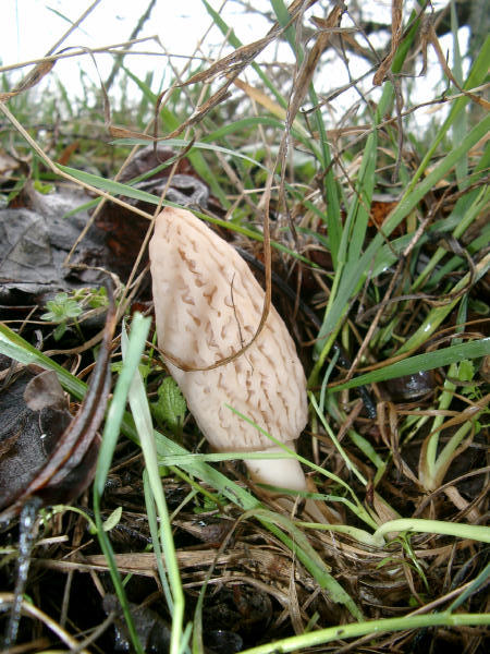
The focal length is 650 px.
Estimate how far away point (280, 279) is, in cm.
20.7
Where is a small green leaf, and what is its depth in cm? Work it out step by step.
Position in the image: (170, 404)
Opposite edges: (167, 377), (172, 431)
Span in the image = √((172 − 167)² + (431 − 377)²) = 54 px
Actual span ≈ 1.5 cm
Depth = focal length × actual span ÷ span in the image = 650 × 1.5 ÷ 54 = 18.1 cm
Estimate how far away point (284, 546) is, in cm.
16.3
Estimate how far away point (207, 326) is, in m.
0.164
